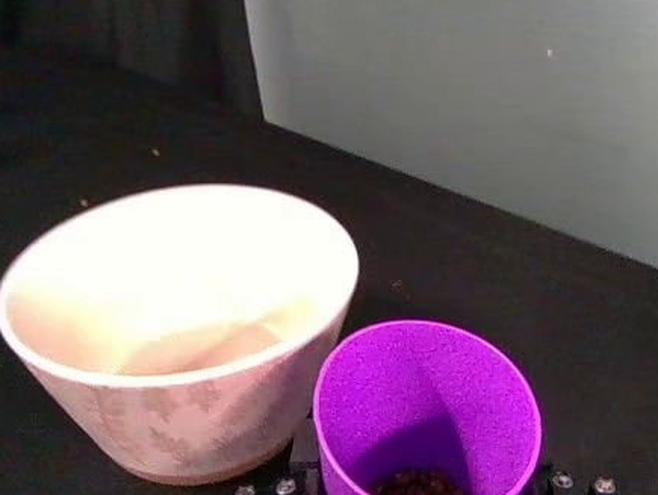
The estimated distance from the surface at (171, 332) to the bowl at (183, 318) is 9 mm.
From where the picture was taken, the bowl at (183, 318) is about 307 mm away.
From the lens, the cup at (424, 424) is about 171 mm away.
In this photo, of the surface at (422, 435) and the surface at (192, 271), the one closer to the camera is the surface at (422, 435).
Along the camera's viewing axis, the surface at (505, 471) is 154 mm out.
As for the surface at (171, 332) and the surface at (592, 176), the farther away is the surface at (592, 176).
